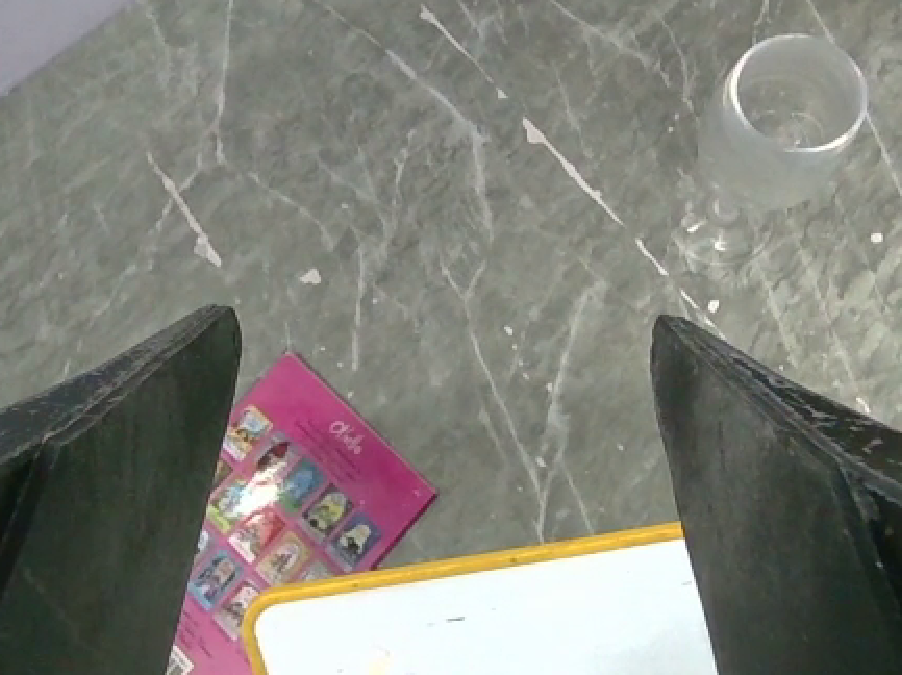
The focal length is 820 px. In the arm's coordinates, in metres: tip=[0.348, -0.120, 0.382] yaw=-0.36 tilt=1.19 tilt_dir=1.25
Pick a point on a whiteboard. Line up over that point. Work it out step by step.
Whiteboard: at (588, 632)
Where the gripper would land: (523, 446)
Offset right in the image ~ 0.031 m
Offset up in the image ~ -0.087 m
Image right, in the arm's axes = (cos(yaw), sin(yaw)) = (cos(-0.36), sin(-0.36)) = (0.936, -0.352)
Image up, in the arm's axes = (-sin(yaw), cos(yaw)) = (0.352, 0.936)
Move = offset right * image right + offset up * image up = 0.031 * (0.936, -0.352) + (-0.087) * (0.352, 0.936) = (-0.002, -0.092) m
New position = tip + move = (0.348, -0.120) + (-0.002, -0.092) = (0.346, -0.212) m
Distance to move = sqrt((-0.002)**2 + (-0.092)**2) = 0.092 m
Lined up before moving (within 0.02 m)? 0.092 >= 0.02, so no
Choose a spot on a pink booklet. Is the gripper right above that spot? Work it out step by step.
Pink booklet: at (315, 496)
Where the gripper would land: (523, 446)
Offset right in the image ~ -0.127 m
Offset up in the image ~ -0.030 m
Image right, in the arm's axes = (cos(yaw), sin(yaw)) = (cos(-0.36), sin(-0.36)) = (0.936, -0.352)
Image up, in the arm's axes = (-sin(yaw), cos(yaw)) = (0.352, 0.936)
Move = offset right * image right + offset up * image up = -0.127 * (0.936, -0.352) + (-0.030) * (0.352, 0.936) = (-0.129, 0.017) m
New position = tip + move = (0.348, -0.120) + (-0.129, 0.017) = (0.219, -0.103) m
Distance to move = sqrt((-0.129)**2 + 0.017**2) = 0.130 m
Lined up (within 0.02 m)? 0.130 >= 0.02, so no
